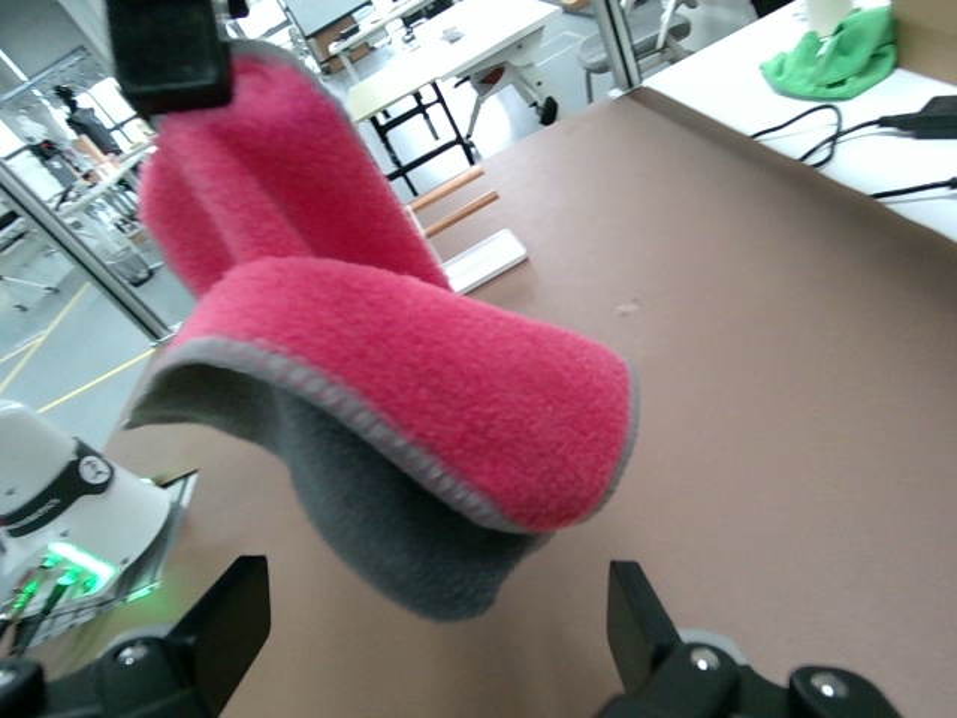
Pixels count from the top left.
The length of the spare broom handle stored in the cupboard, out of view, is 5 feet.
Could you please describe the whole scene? A pink and grey fabric item hangs from a black gripper above a table with a brown surface, while another gripper's black fingers show at the bottom edge. A white robot base with glowing green lights is on the left, and a green cloth and black cables lie on a white surface at the upper right. Behind the table is a bright room with tables, chairs and yellow lines on the floor.
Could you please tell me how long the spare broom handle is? The spare broom handle is 5 feet long.
Compute the x-y correction (end-effector frame, no approach) needed to point the gripper at the cloth at (404,391). I need it in mm. Use a full sentence. The lateral and vertical move bringing the gripper in line with the cloth at (404,391) is 6 millimetres to the left and 58 millimetres up.
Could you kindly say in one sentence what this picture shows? The picture shows a robot workspace where a folded pink and grey fabric item is held up over a brown tabletop.
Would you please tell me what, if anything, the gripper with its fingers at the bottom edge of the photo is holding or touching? Nothing; its fingers are open and empty.
